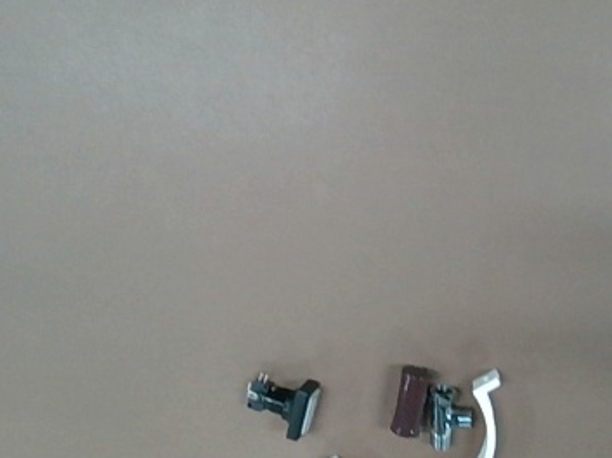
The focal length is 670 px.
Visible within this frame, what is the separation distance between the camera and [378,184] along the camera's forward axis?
597 mm

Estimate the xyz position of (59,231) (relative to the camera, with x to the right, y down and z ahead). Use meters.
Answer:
(-0.227, 0.004, 0.651)

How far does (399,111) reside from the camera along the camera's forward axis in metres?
0.585

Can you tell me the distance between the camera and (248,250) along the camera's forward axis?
625mm

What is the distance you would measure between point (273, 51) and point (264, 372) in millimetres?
292

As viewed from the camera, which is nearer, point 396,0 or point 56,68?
point 396,0

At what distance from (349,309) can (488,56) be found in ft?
0.832

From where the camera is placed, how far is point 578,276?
57.9 centimetres

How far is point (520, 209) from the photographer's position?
1.900 ft

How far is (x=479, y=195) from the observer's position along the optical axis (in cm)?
58.4

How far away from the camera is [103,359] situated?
66.3cm

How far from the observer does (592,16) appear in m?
0.549

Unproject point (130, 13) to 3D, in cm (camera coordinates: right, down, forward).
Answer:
(-14.9, -18.6, 61.1)

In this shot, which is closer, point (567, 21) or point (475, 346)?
point (567, 21)

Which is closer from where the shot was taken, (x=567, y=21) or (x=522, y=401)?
(x=567, y=21)

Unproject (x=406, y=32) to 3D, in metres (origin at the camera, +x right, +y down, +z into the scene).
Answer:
(0.086, -0.166, 0.575)

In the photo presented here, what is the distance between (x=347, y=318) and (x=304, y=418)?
0.101 m

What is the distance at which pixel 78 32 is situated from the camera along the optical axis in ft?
2.035

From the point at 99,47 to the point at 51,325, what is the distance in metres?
0.263

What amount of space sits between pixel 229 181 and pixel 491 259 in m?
0.245

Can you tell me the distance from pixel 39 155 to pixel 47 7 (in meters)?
0.129

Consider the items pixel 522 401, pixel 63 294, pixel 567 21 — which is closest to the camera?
pixel 567 21

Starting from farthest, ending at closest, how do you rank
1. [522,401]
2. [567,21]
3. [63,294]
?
[63,294], [522,401], [567,21]
